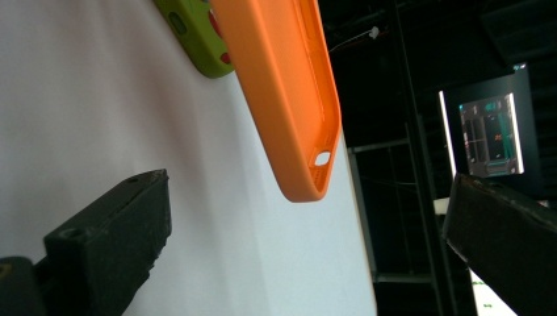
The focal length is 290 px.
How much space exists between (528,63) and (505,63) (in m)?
0.52

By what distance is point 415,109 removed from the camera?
1.16m

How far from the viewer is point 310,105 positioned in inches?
5.21

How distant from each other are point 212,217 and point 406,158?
186.9cm

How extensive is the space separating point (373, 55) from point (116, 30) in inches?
65.44

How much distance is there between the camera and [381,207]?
199.6cm

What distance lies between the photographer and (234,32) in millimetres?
71

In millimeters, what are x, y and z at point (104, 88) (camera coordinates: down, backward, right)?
(-28, -115, -70)

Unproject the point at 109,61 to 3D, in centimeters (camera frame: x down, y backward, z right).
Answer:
(-4.1, -11.9, -7.0)

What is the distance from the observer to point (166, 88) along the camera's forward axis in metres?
0.14

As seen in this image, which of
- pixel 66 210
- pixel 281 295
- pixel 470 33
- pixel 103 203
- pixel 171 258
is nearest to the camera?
pixel 103 203

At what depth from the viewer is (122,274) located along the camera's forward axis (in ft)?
0.20

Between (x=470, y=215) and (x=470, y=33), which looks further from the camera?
(x=470, y=33)

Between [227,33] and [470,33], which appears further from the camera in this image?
[470,33]

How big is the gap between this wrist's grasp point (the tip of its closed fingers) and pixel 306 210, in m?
0.16

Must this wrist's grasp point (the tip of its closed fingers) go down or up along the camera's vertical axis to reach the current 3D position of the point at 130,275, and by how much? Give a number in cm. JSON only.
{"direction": "down", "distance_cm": 1.8}

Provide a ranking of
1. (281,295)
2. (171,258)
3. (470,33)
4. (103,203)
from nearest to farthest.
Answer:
(103,203), (171,258), (281,295), (470,33)

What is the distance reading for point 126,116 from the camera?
121mm

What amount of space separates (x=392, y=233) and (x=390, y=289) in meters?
0.41

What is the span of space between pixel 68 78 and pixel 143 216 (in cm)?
7.1

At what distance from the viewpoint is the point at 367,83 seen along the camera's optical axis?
1.61 m

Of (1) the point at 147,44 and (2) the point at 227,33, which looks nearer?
(2) the point at 227,33

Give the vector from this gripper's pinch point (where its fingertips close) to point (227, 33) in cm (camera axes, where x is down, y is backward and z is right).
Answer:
(-3.9, 4.1, -2.1)

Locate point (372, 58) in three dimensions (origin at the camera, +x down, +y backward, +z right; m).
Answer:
(-0.560, -1.589, 0.529)

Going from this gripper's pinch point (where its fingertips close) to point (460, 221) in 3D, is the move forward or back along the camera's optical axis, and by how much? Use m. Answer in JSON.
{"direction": "back", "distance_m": 0.030}

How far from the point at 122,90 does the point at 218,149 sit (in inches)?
2.49

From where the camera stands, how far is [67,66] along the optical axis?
104 mm
